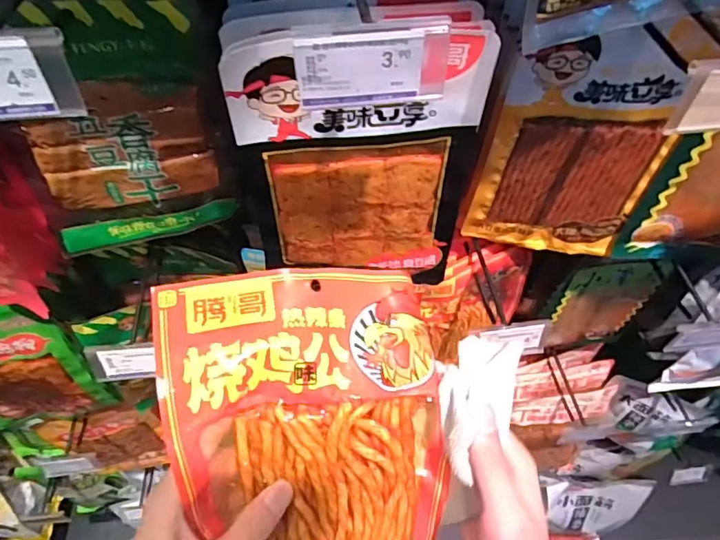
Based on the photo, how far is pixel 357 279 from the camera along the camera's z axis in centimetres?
34.6

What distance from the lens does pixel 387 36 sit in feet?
0.849

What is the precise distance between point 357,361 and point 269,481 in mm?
94

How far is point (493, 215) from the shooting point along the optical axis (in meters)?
0.551

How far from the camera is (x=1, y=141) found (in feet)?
1.463

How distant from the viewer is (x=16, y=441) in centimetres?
105.7

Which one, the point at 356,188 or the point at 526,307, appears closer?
the point at 356,188

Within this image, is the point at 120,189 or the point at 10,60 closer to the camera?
the point at 10,60

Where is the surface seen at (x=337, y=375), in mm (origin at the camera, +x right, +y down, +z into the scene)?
(-14, 65, 319)

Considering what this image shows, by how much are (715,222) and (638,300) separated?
0.797ft

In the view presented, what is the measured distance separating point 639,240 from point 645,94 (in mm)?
191

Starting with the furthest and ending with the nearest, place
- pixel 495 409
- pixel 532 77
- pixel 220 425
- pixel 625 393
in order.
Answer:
1. pixel 625 393
2. pixel 532 77
3. pixel 495 409
4. pixel 220 425

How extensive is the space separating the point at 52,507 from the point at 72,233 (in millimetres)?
1006

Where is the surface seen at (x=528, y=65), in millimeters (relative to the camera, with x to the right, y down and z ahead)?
(132, -159, 404)

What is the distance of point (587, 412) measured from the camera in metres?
0.898

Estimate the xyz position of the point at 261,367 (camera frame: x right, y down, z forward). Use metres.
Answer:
(-0.058, 0.057, 0.304)

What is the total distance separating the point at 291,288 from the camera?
12.73 inches

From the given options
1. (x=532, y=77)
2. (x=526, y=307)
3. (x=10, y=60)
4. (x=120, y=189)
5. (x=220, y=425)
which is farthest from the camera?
(x=526, y=307)

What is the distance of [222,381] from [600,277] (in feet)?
1.829

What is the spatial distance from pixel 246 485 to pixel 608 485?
101.4cm

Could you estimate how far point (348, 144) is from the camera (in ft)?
1.271

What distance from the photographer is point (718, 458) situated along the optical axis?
1.362m

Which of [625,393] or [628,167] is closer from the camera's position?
[628,167]
